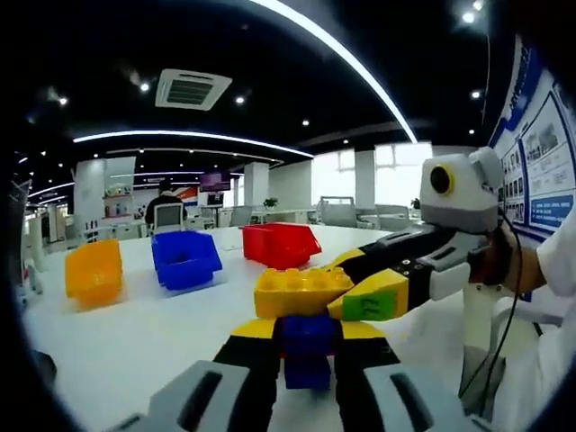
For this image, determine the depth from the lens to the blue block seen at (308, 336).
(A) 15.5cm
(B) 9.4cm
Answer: B
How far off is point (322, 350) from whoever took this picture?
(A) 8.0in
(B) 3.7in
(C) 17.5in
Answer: B
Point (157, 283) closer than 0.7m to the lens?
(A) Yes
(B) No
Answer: A
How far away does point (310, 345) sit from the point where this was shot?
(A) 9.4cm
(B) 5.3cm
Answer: A
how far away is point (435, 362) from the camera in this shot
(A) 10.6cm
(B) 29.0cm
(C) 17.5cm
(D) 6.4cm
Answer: A
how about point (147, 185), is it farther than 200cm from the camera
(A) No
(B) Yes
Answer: B
